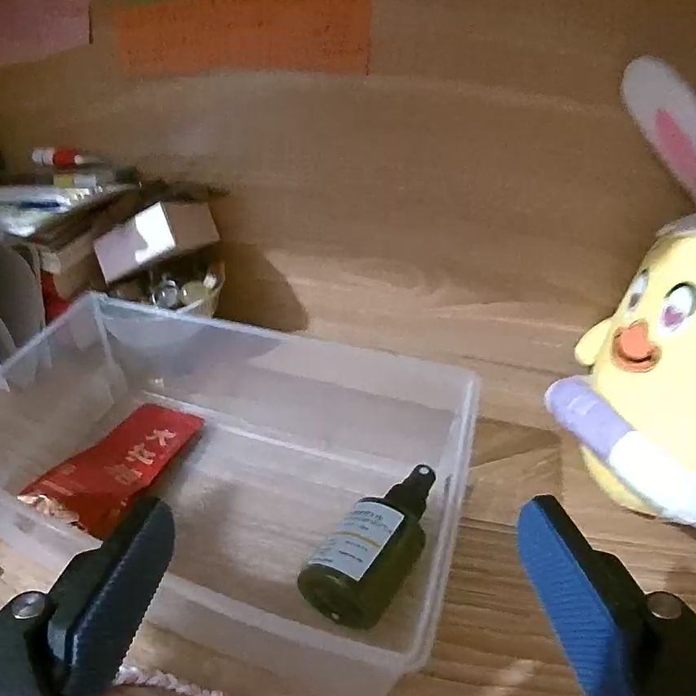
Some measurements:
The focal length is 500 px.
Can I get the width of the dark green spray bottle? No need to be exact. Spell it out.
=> Four centimetres.
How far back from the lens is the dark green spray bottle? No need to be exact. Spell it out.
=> Twenty centimetres.
